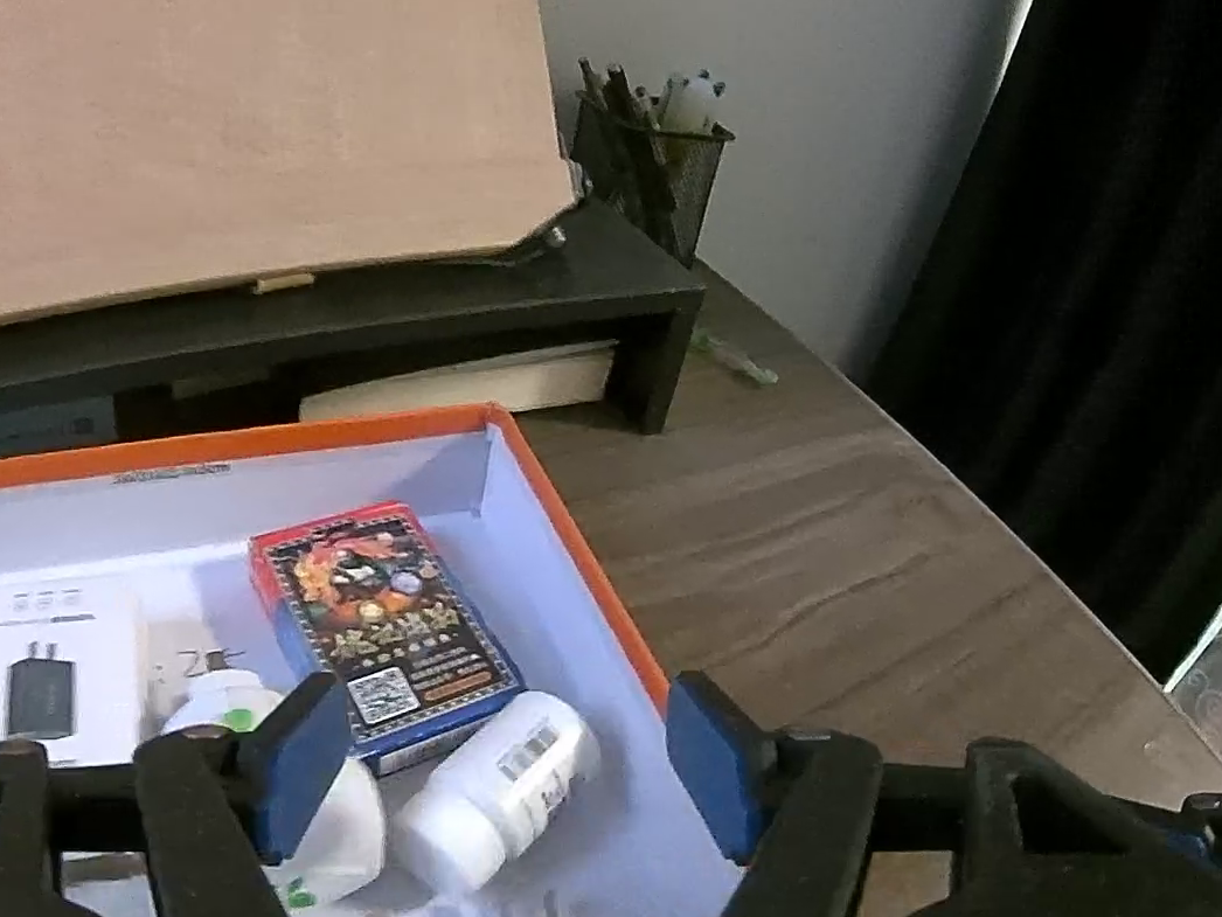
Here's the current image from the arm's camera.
Input: Figure out whether the white pill bottle or the tilted wooden board is nearer the camera.
Output: Of the tilted wooden board and the white pill bottle, the camera is closer to the white pill bottle.
Input: width check, the white pill bottle vs 6.9 centimeters: is it wider
Yes or no?
Output: no
Input: Would you say the green logo or the black monitor riser is farther from the camera?
Output: Comparing how far the green logo and the black monitor riser are from the camera, the farther is the black monitor riser.
Input: Which has more distance from the camera: the card deck box at (383, 618) or the white charger box at (50, 671)?
Output: Of the white charger box at (50, 671) and the card deck box at (383, 618), the one farther from the camera is the card deck box.
